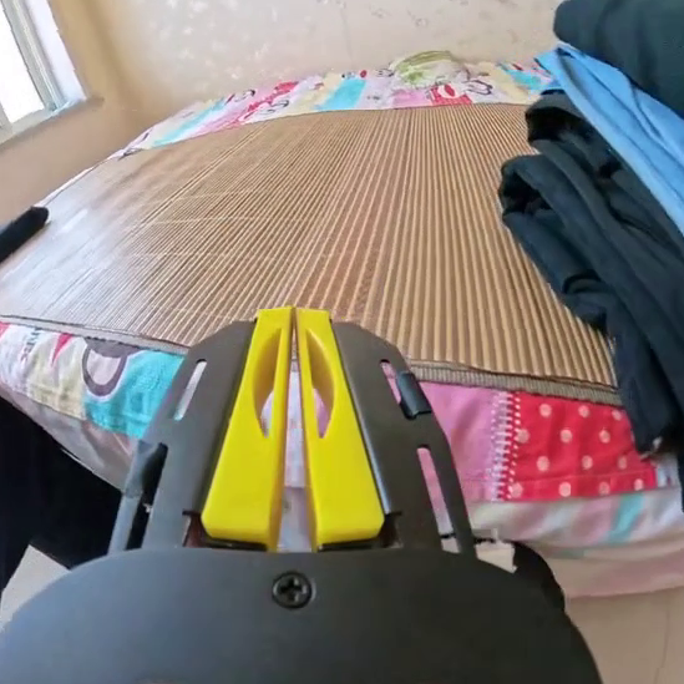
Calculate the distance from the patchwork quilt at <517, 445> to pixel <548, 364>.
Close to 72 millimeters.

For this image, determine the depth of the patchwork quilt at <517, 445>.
Somewhere near 227 millimeters.

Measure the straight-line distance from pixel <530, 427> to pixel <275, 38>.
It comes to 2123 millimeters.

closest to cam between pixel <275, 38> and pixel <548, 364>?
It looks like pixel <548, 364> is nearer.

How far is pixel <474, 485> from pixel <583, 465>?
That's roughly 83 millimeters.

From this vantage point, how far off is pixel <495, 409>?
Roughly 241 millimeters.

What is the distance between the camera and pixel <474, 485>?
Its depth is about 227 millimeters.

